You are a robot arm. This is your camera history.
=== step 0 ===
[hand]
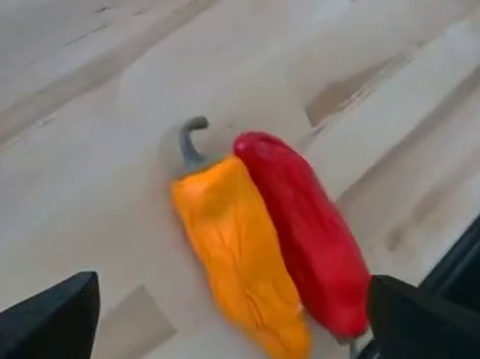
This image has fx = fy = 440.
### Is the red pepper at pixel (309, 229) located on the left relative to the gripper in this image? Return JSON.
{"answer": false}

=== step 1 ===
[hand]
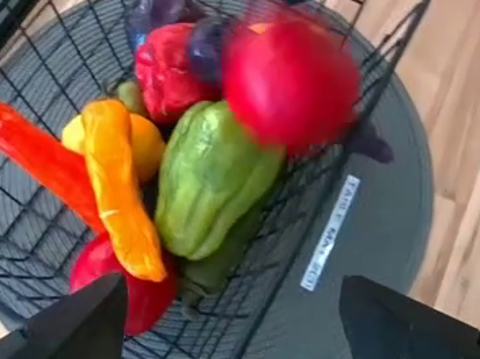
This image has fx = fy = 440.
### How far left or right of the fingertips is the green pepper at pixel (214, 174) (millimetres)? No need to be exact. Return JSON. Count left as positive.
{"left_mm": 4}

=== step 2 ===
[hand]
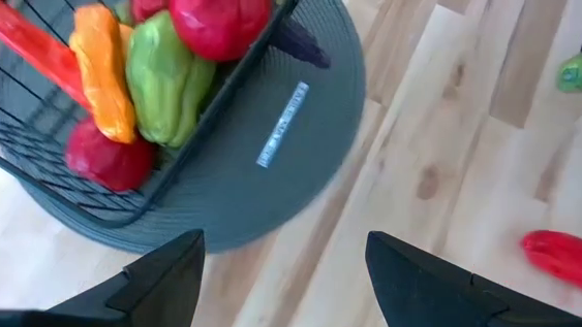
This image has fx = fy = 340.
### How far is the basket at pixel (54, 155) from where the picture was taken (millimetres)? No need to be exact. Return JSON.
{"answer_mm": 316}

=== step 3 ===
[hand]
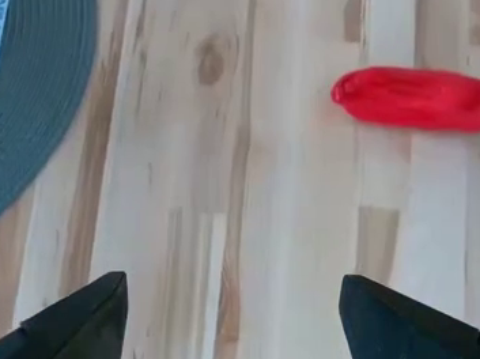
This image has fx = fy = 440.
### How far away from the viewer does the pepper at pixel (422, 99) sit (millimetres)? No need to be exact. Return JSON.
{"answer_mm": 297}

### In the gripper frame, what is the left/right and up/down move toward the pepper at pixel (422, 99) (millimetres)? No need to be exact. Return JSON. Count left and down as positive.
{"left_mm": -138, "down_mm": -30}

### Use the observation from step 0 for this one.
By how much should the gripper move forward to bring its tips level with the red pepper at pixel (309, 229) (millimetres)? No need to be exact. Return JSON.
{"answer_mm": 98}

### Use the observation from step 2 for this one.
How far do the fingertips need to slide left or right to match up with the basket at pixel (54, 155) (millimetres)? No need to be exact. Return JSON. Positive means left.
{"left_mm": 208}

